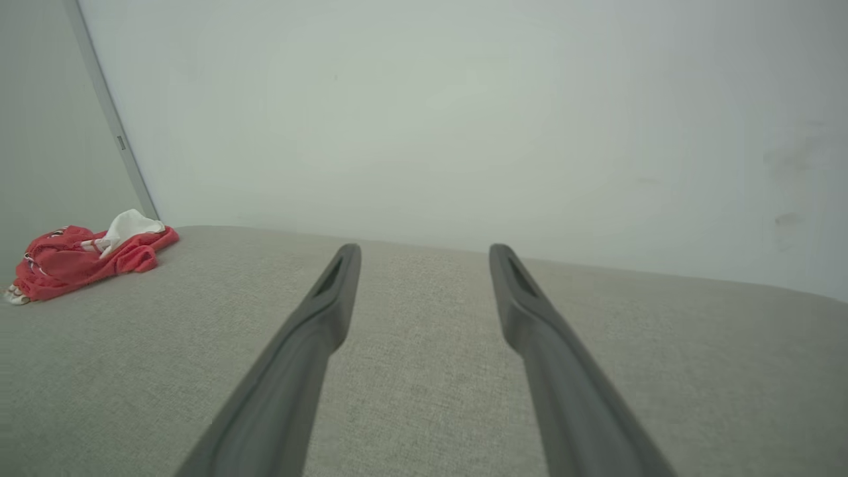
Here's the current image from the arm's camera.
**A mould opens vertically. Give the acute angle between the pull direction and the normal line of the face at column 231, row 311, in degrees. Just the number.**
0

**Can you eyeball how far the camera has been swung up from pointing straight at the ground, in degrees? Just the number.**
64

